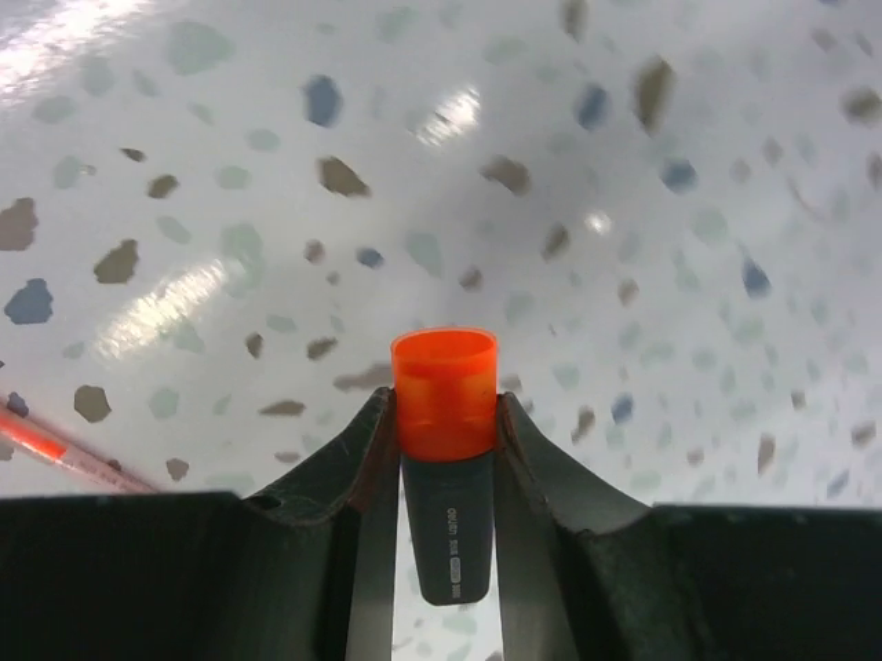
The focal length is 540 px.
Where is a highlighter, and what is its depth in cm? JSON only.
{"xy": [443, 365], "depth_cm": 12.4}
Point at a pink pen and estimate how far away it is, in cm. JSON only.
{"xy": [19, 433], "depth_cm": 19.9}
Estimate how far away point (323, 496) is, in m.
0.078
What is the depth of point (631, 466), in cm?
29.2
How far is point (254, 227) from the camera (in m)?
0.193
